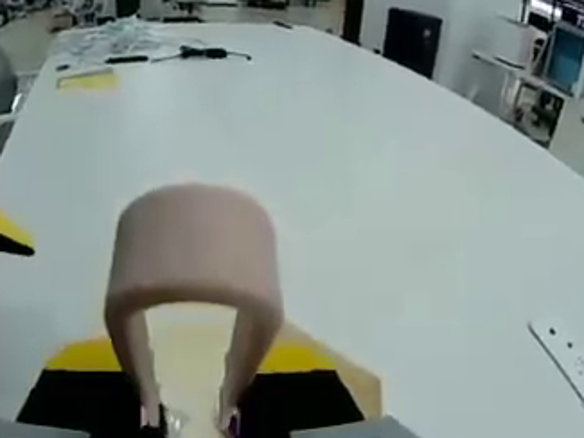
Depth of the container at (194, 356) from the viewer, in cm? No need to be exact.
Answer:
28
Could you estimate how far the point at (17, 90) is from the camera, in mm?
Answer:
1199
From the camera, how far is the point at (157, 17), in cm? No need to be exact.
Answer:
449
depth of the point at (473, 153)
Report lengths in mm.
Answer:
722
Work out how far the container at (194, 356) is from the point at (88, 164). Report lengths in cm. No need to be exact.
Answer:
34
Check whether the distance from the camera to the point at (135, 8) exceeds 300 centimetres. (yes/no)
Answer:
Yes
